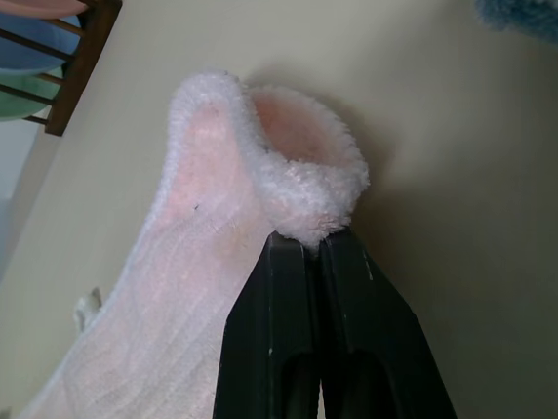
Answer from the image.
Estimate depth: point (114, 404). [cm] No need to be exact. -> about 16 cm
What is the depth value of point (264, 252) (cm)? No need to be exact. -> about 7 cm
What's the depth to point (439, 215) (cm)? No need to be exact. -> about 9 cm
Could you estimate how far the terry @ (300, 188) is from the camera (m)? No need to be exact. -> about 0.08 m
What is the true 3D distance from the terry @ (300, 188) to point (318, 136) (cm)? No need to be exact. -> about 3 cm
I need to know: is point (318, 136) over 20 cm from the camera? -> no
